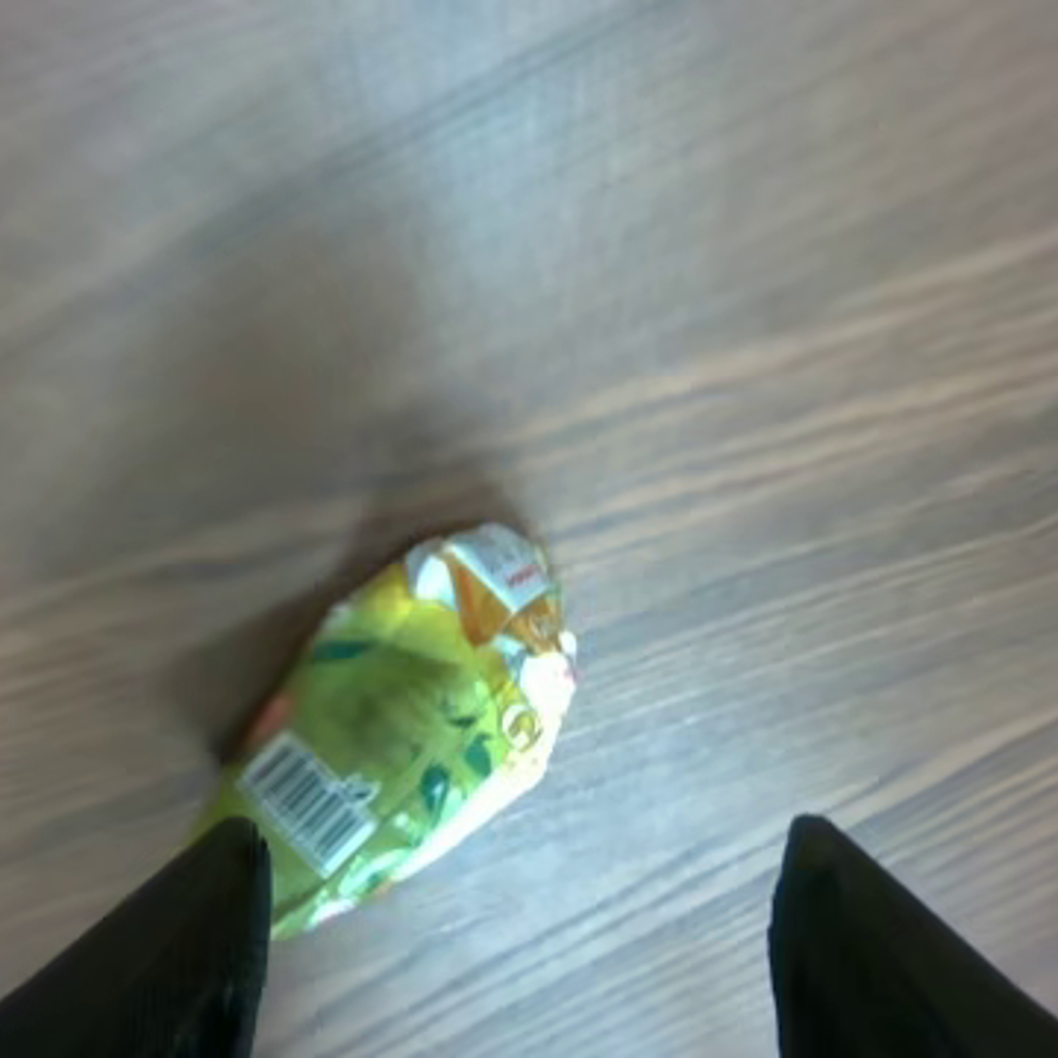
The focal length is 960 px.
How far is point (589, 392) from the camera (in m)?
0.282
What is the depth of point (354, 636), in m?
0.270
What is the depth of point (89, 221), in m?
0.254
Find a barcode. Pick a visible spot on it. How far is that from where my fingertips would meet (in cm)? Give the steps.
Where the fingertips would meet: at (495, 869), depth: about 9.5 cm
Barcode: at (289, 780), depth: about 26.3 cm
Forward = object depth - fingertip depth = 26.3 - 9.5 = 16.8 cm
Right of the fingertips: about -5.9 cm
Down from the fingertips: about 3.5 cm
Straight-line distance = sqrt(forward^2 + right^2 + down^2) = sqrt(16.8^2 + (-5.9)^2 + 3.5^2) = 18.1 cm
